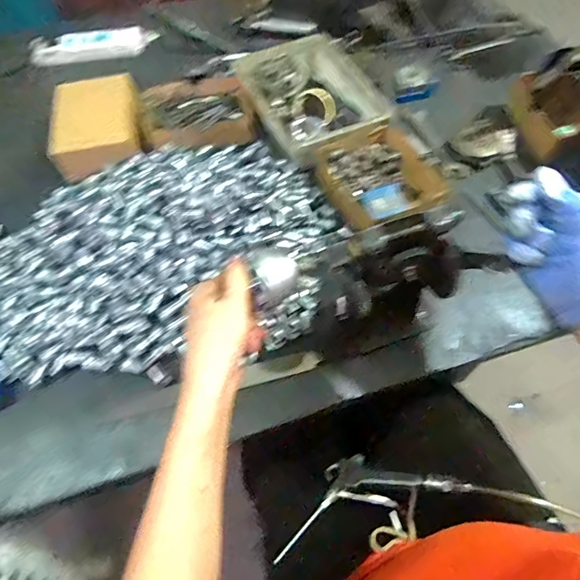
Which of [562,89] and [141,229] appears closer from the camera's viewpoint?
[141,229]

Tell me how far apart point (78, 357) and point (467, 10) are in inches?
42.87

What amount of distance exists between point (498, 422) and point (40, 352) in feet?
3.410

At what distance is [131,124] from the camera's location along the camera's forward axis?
644mm

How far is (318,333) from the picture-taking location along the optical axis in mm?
502

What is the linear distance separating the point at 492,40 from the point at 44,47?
34.95 inches

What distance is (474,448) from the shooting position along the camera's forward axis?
58.5 cm

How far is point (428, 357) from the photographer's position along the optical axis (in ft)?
1.666

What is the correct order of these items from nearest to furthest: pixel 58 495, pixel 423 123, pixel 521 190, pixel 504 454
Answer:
pixel 521 190 → pixel 58 495 → pixel 504 454 → pixel 423 123

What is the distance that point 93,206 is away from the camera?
0.543 m

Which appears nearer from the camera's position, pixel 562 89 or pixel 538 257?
pixel 538 257

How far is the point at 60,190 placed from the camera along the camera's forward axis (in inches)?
24.29

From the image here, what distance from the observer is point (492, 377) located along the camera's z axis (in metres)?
1.078

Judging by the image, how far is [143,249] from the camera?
1.716 ft

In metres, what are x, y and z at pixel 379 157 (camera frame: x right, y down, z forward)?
(0.139, -0.205, 0.640)

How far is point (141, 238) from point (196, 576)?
0.379m

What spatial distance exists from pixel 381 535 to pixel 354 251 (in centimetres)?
34.9

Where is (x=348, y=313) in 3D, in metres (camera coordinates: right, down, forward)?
(0.073, 0.029, 0.512)

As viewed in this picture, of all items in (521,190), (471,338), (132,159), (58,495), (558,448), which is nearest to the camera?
(521,190)

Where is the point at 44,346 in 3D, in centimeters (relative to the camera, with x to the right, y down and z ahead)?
(-29.2, 6.7, 49.1)

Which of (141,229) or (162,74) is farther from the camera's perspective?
(162,74)

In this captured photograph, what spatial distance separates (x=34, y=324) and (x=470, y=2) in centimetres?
110.3

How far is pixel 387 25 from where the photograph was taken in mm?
863
